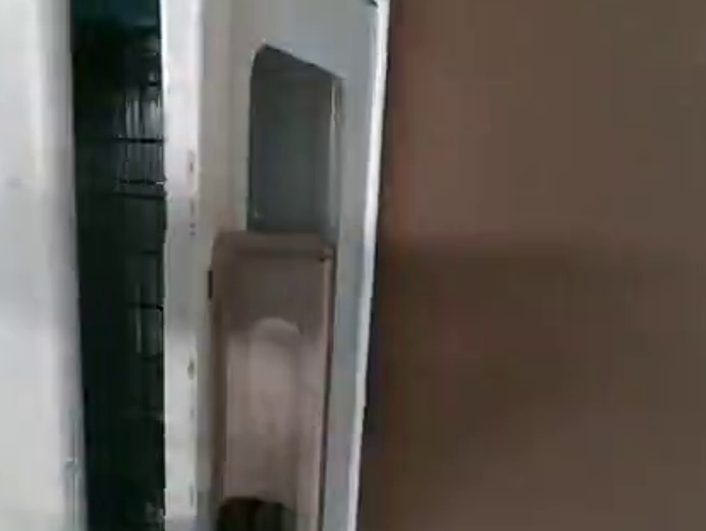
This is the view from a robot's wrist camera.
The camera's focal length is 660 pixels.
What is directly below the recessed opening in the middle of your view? A long pinkish-brown piece with a rounded mark on it is directly below the opening.
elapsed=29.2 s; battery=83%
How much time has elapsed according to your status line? The elapsed time is 29.2 s.
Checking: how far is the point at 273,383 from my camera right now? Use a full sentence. The camera is separated from the point at 273,383 by 156 mm.
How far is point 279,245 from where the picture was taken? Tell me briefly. The distance between the lens and point 279,245 is 154 mm.
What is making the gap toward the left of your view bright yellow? Nothing; the gap is dark, almost black.
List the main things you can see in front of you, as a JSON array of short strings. ["pale frame", "recess in the frame", "pinkish-brown long piece", "gap with thin lines inside", "plain brown surface"]
